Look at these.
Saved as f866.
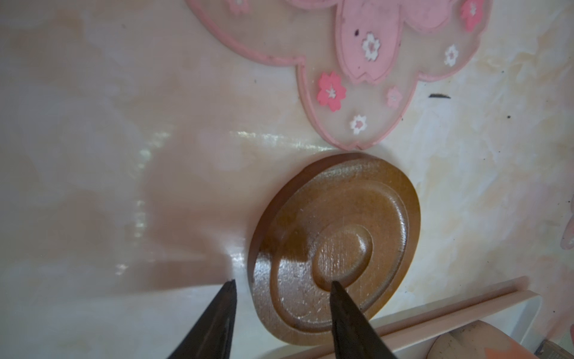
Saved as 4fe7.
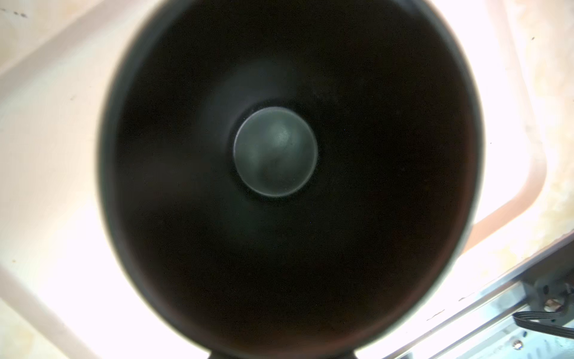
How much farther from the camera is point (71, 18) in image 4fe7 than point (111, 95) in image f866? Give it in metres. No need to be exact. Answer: 0.05
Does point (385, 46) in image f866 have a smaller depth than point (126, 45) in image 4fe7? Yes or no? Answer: Yes
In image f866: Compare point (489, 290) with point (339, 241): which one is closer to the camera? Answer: point (339, 241)
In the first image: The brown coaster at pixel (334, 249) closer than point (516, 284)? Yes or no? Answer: Yes
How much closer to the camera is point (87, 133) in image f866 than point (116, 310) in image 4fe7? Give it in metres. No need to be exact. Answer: 0.08
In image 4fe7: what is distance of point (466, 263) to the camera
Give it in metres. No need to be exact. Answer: 0.18
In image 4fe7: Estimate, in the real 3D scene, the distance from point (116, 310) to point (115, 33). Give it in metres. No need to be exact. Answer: 0.18
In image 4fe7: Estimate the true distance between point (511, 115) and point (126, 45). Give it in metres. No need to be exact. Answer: 0.28
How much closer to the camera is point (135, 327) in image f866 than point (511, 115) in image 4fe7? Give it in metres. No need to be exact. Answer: 0.07
